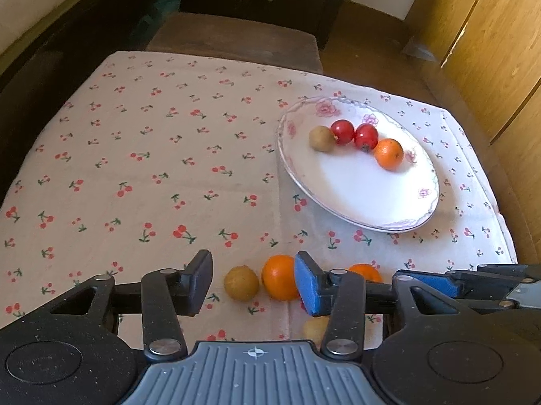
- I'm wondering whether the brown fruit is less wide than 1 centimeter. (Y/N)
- N.
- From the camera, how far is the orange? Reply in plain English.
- It's about 20.7 centimeters away.
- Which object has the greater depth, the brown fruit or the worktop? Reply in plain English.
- The worktop, by depth.
